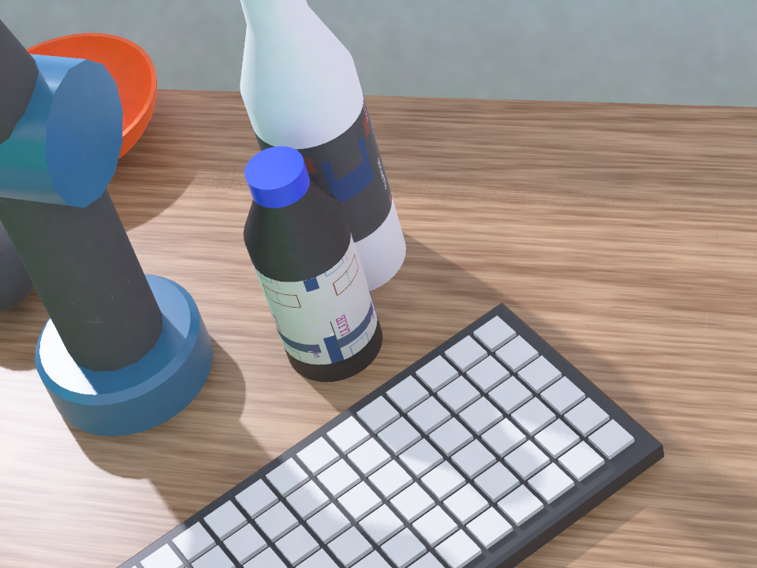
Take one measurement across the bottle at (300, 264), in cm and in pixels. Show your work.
Actual size ≈ 5.2 cm
Edges: (258, 279), (355, 247)
Size in pixels = √((355 - 258)² + (279 - 247)²) = 102 px
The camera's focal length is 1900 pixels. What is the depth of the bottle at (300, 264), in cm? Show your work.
Distance = focal length · actual size / size in pixels = 1900 · 5.2 / 102 = 96.9 cm
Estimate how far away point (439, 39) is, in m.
1.300
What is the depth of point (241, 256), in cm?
109.2
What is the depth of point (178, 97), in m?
1.197
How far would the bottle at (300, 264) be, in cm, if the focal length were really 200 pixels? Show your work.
Distance = focal length · actual size / size in pixels = 200 · 5.2 / 102 = 10.2 cm
